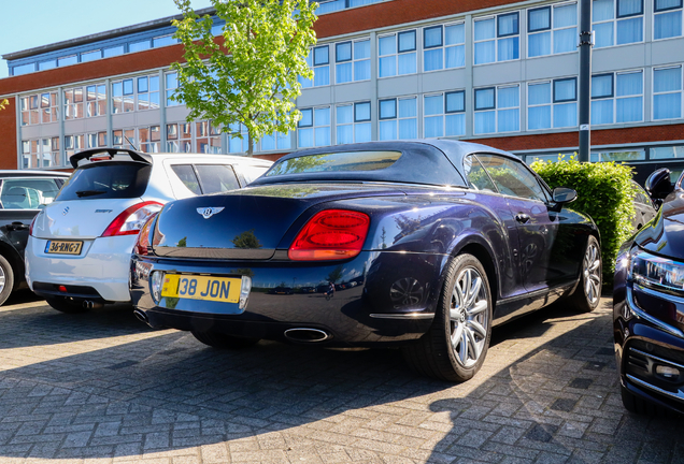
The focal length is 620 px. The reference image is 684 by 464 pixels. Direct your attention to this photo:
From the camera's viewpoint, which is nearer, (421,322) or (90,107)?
(421,322)

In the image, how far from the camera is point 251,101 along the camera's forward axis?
16.6 m

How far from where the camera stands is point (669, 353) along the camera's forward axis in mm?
2449

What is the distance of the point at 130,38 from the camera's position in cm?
4725

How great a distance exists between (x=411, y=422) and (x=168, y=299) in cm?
152

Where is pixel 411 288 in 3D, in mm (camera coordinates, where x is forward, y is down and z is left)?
(3285, 299, -367)

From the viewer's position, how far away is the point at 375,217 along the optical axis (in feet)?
10.6

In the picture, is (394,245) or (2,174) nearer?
(394,245)

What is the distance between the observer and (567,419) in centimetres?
307

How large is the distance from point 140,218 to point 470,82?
83.5ft

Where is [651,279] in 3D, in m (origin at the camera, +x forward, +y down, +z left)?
(2.59, 0.20, -1.29)

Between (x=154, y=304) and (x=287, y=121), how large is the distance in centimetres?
1433

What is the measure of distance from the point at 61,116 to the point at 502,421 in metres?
46.4

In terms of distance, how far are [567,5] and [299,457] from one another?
28167 mm

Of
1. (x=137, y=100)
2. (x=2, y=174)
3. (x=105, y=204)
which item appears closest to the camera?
(x=105, y=204)

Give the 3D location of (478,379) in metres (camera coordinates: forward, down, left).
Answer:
(3.76, 0.90, -0.82)

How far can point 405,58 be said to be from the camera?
30484mm

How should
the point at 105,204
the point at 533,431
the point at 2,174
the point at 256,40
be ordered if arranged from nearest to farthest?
the point at 533,431, the point at 105,204, the point at 2,174, the point at 256,40

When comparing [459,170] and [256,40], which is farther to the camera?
[256,40]

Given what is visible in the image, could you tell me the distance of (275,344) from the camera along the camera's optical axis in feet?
15.9

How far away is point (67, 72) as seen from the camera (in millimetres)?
43469

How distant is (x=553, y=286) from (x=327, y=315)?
2487 millimetres

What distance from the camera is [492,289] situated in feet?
13.2
